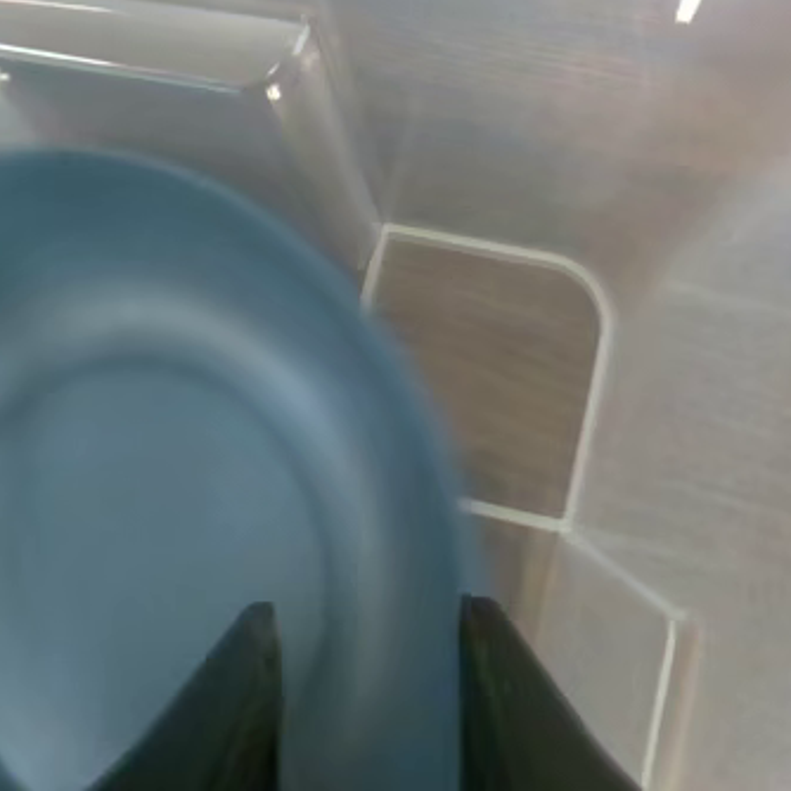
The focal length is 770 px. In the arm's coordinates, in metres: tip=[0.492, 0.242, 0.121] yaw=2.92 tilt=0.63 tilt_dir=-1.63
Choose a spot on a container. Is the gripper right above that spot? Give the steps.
Container: pixel (624, 143)
Spot straight below the gripper: (403, 570)
Gap right in the image ≈ 0.068 m
Gap up in the image ≈ 0.127 m
Image right, in the arm's axes = (cos(yaw), sin(yaw)) = (cos(2.92), sin(2.92)) = (-0.976, 0.220)
Image up, in the arm's axes = (-sin(yaw), cos(yaw)) = (-0.220, -0.976)
Move = gap right × image right + gap up × image up = 0.068 × (-0.976, 0.220) + 0.127 × (-0.220, -0.976) = (-0.094, -0.109) m
Target = tip + move = (0.492, 0.242) + (-0.094, -0.109) = (0.398, 0.133) m
Length of the move = √((-0.094)² + (-0.109)²) = 0.144 m
Lined up (within 0.02 m)? 0.144 ≥ 0.02, so no
